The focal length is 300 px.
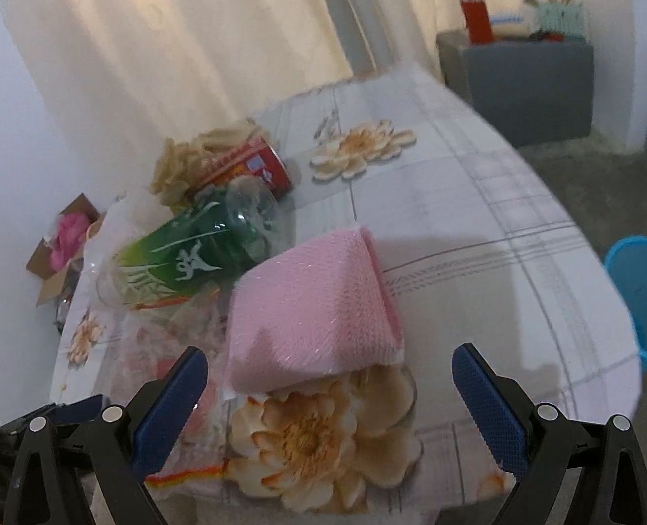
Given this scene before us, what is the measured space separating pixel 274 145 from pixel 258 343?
0.305 meters

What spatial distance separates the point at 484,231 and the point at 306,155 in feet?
0.732

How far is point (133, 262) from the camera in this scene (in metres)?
0.219

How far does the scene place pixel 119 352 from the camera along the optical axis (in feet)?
0.822

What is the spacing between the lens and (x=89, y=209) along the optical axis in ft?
3.559

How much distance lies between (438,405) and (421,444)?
0.069 ft

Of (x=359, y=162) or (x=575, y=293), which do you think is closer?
(x=575, y=293)

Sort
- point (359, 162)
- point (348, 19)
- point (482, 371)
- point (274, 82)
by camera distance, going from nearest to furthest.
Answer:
point (482, 371) → point (359, 162) → point (348, 19) → point (274, 82)

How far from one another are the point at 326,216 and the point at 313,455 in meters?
0.181

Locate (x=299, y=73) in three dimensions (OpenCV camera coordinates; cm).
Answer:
(-8.8, -67.1, 92.7)

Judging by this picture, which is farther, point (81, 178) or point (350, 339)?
point (81, 178)

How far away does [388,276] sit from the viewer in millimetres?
190

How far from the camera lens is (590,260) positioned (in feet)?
0.450

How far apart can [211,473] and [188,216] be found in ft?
0.599

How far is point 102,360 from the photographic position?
0.257 m

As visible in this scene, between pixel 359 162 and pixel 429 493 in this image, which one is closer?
pixel 429 493

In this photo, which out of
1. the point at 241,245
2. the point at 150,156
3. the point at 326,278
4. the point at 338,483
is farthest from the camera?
the point at 150,156

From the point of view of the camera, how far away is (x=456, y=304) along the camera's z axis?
6.24 inches

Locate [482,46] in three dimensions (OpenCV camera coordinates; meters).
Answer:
(0.465, -0.647, 0.637)

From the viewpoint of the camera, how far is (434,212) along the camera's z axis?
207mm

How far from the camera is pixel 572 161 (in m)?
0.745

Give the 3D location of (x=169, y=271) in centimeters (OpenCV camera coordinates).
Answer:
(-12.1, 0.7, 21.7)

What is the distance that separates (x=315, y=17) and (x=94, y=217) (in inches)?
49.45
